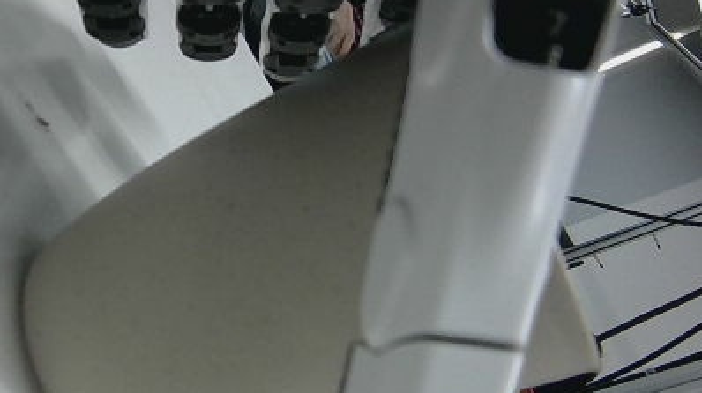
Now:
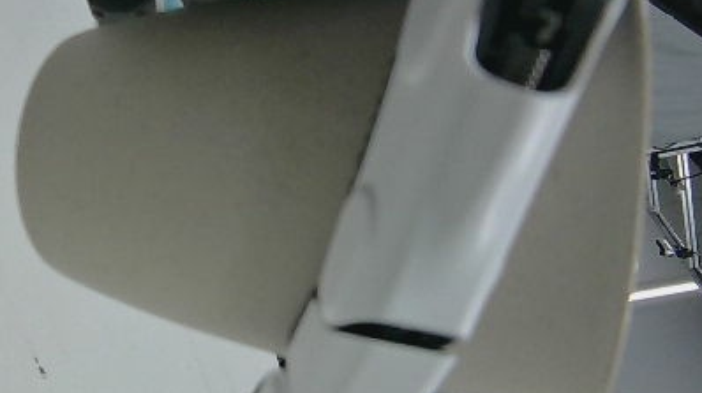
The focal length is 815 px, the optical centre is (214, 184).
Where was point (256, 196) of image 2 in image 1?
moved
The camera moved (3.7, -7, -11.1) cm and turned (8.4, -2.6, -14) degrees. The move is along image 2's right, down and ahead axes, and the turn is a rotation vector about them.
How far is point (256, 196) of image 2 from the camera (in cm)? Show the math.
Same point in image 1: it moved, so can't triangulate
Depth ≈ 11.1 cm
